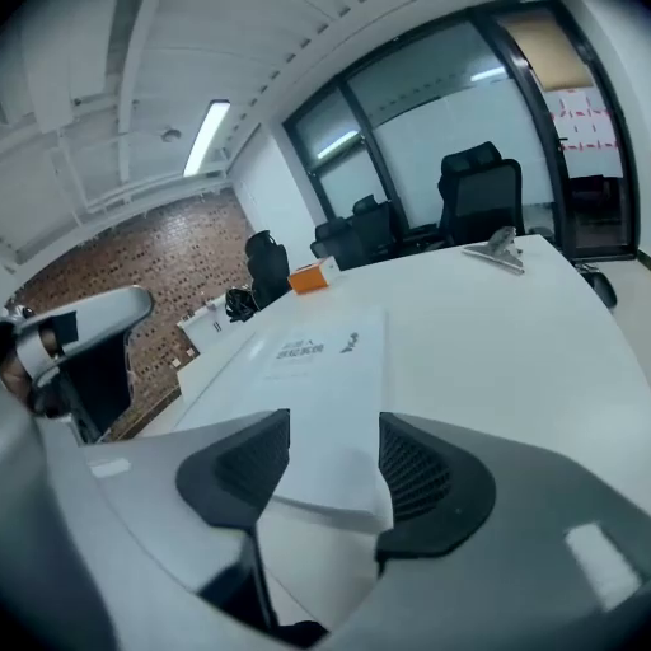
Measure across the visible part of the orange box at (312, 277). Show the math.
Real size ≈ 16.7 cm
Opposite edges: (291, 287), (337, 267)
Size in pixels = √((337 - 291)² + (287 - 267)²) = 50 px
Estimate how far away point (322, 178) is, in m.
2.149
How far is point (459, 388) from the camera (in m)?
0.127
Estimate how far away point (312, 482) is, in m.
0.111
